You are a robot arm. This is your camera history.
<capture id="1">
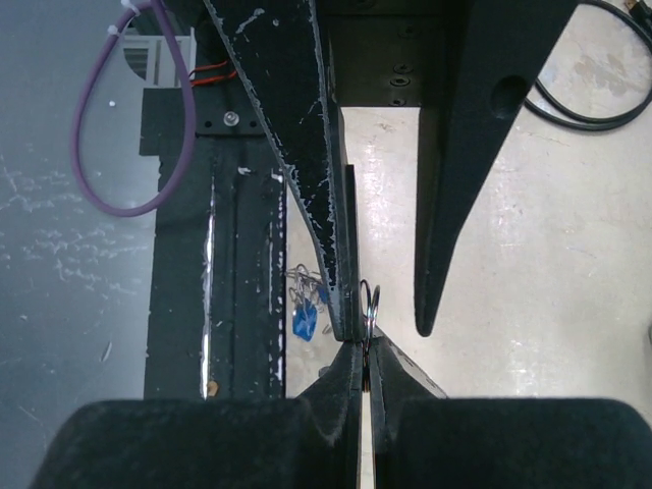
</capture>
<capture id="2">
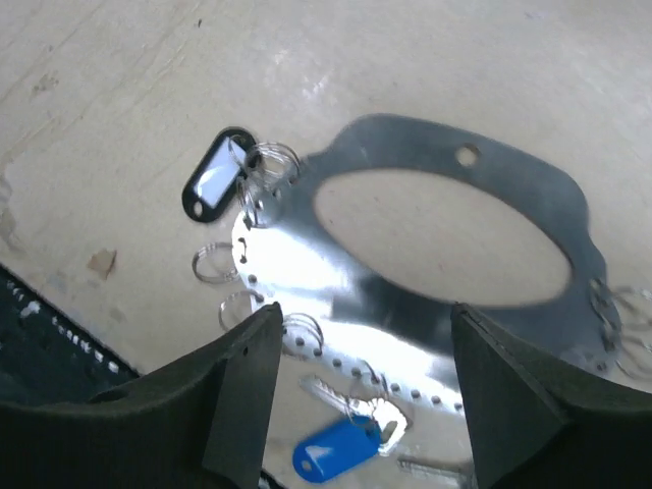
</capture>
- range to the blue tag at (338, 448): 20.4 centimeters
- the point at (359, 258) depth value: 20.1 centimeters
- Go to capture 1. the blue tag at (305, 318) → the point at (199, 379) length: 9.8 centimeters
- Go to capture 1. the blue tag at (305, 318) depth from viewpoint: 38.5 centimeters
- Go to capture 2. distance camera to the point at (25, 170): 24.9 centimeters
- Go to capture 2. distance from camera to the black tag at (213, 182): 21.6 centimeters
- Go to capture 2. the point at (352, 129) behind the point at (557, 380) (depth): 12.1 centimeters
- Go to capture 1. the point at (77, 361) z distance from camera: 37.8 centimeters
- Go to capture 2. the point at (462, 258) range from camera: 18.8 centimeters
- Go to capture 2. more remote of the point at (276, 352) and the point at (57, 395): the point at (57, 395)
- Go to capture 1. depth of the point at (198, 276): 38.9 centimeters
